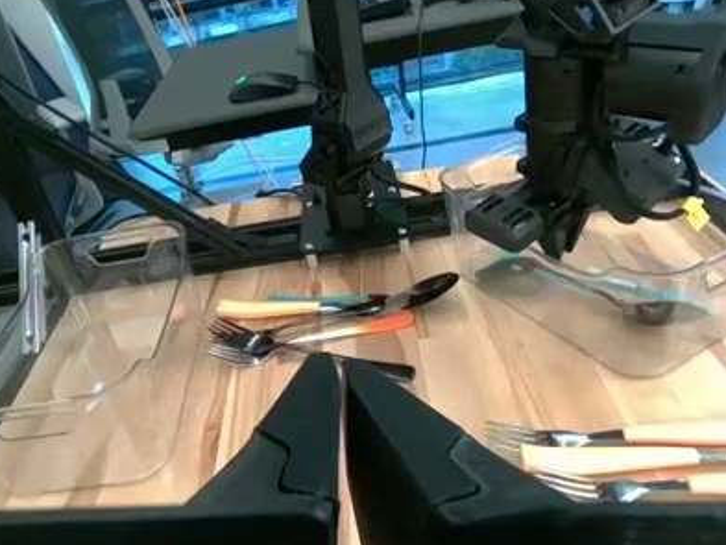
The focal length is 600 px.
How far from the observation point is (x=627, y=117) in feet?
1.430

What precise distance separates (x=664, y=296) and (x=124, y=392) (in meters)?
0.388

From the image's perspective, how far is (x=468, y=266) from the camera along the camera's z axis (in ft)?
2.068

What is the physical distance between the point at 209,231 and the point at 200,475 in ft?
1.025

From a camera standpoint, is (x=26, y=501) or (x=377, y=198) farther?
(x=377, y=198)

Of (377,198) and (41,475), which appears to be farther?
(377,198)

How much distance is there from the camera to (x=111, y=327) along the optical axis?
0.637 m

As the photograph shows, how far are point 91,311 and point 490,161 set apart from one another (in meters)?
0.487

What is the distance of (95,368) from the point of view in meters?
0.583

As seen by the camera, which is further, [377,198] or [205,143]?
[205,143]

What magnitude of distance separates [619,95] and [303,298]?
1.129 ft

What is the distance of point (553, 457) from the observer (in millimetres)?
433

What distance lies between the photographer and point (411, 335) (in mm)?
567

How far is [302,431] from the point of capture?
0.074m

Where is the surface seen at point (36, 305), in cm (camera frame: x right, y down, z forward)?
(-37.0, 3.8, 63.9)

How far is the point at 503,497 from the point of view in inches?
2.42

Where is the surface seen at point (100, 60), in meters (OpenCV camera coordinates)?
(-0.969, -0.785, 2.112)

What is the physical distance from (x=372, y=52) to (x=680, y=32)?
65.9 cm

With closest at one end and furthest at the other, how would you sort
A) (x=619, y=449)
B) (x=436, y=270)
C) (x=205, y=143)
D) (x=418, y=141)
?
(x=619, y=449) < (x=436, y=270) < (x=205, y=143) < (x=418, y=141)

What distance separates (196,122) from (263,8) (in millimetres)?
2269

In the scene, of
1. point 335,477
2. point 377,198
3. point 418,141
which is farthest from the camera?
point 418,141

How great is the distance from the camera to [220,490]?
5.9 centimetres

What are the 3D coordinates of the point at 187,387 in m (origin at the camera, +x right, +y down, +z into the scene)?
(-0.165, 0.107, 0.545)
